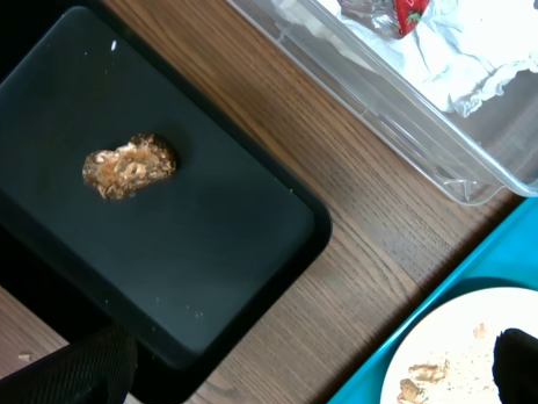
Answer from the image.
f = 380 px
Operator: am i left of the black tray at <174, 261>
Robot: No.
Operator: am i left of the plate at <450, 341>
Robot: Yes.
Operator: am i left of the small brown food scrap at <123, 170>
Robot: No.
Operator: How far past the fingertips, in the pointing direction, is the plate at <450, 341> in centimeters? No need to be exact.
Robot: 15 centimetres ahead.
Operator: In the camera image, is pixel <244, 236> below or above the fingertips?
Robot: In the camera image, pixel <244, 236> is above the fingertips.
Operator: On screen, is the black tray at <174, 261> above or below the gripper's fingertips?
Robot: In the photo, the black tray at <174, 261> is above the gripper's fingertips.
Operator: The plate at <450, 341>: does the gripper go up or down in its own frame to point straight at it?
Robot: In the end effector's frame, the vertical direction toward the plate at <450, 341> is down.
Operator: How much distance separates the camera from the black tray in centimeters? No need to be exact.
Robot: Its depth is about 29 centimetres.
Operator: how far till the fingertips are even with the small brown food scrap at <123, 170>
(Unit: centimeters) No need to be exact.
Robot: Around 18 centimetres to go.
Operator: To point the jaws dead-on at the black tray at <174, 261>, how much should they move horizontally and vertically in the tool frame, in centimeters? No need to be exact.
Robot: Go 11 centimetres to the left and 9 centimetres down.
